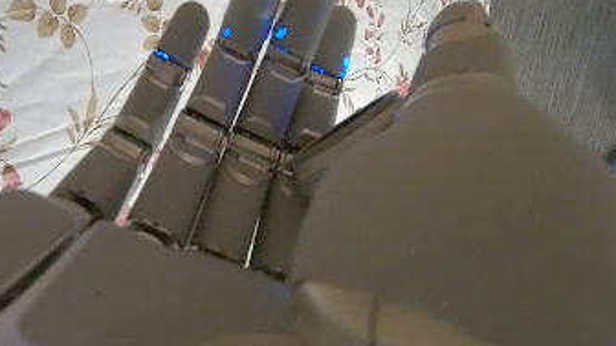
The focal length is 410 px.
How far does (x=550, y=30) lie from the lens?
187.1cm

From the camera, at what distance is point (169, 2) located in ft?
1.420

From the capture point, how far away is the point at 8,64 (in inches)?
13.12

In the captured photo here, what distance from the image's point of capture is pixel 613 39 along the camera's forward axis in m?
1.764

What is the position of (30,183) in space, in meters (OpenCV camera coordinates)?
(-0.288, 0.011, 0.377)

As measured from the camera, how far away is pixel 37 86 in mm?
357

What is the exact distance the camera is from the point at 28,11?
33.3 cm

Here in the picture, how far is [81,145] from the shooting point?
40.6 cm

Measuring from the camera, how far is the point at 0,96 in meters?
0.336

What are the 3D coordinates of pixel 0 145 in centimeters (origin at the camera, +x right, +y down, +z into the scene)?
(-29.8, -2.5, 34.8)

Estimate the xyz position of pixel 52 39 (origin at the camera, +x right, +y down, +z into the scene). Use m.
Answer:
(-0.249, -0.121, 0.354)

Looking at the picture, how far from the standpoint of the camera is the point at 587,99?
1.874 m
